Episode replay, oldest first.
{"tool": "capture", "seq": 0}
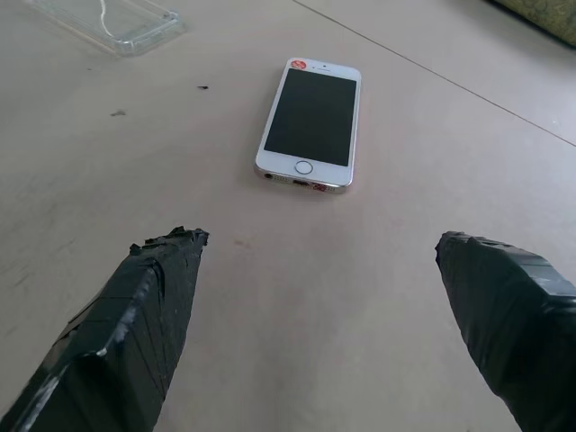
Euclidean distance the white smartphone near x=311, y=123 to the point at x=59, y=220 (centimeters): 14.5
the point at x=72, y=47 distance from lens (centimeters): 25.0
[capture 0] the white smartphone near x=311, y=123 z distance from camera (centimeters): 21.5
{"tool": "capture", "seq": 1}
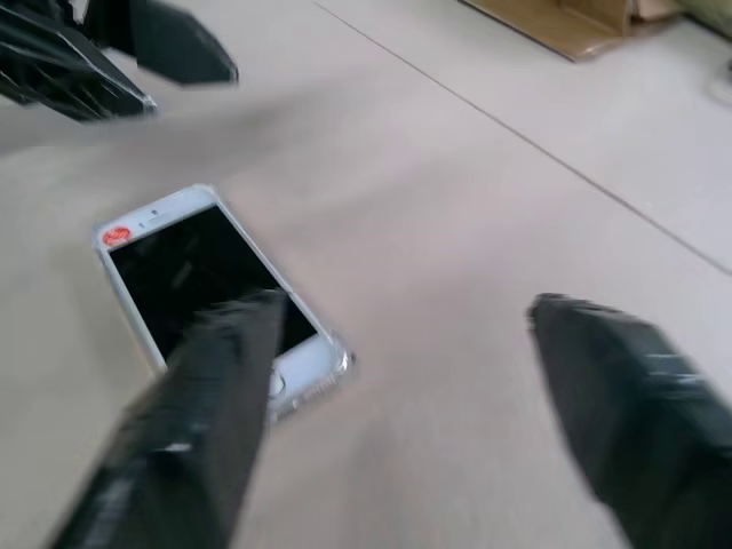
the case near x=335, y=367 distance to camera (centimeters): 15.6
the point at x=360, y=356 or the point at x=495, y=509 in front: point at x=495, y=509
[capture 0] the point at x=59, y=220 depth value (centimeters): 16.6
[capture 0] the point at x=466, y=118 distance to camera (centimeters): 23.9
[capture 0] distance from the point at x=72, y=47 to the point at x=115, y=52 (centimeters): 3.1
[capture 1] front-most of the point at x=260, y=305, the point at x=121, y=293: point at x=260, y=305
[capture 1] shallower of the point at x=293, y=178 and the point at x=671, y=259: point at x=671, y=259
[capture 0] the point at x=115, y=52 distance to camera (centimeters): 25.0
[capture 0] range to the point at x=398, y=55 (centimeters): 27.8
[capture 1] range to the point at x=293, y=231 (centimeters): 20.0
